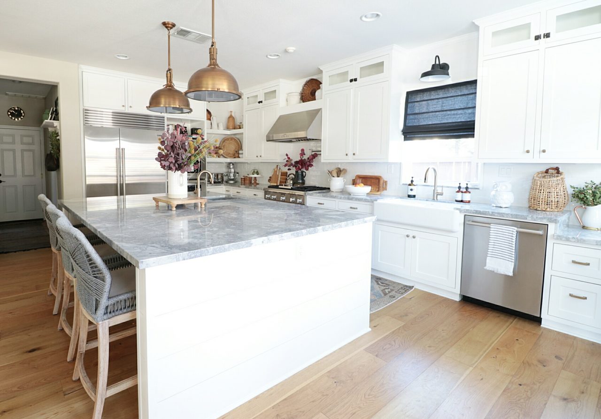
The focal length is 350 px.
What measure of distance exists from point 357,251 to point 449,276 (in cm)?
132

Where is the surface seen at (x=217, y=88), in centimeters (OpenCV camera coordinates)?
(-51, -74, 213)

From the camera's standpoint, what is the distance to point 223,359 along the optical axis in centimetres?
174

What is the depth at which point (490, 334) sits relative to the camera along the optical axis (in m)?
2.62

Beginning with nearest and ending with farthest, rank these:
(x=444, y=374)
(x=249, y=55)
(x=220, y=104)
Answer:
(x=444, y=374) → (x=249, y=55) → (x=220, y=104)

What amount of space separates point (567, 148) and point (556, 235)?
0.72 meters

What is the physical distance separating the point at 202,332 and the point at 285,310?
1.75 feet

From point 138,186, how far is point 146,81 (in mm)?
1619

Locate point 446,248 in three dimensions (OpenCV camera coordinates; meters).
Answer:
(1.35, 0.37, 3.23)

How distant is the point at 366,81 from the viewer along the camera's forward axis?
4.11 meters

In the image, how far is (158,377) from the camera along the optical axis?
4.94 feet

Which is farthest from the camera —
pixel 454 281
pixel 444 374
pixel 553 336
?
pixel 454 281

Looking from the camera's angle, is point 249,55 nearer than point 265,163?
Yes

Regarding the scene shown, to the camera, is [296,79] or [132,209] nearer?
[132,209]

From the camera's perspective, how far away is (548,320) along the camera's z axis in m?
2.70

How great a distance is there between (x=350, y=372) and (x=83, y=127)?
481 centimetres

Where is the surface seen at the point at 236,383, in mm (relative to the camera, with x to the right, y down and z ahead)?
(-333, 911, 1820)

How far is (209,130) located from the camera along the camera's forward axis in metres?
6.18

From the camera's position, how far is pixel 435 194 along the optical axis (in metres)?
3.78

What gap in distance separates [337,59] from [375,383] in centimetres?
368

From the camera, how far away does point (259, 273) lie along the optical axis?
6.04 feet

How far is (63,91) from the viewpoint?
4.66 metres

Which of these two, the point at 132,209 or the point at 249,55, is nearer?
the point at 132,209
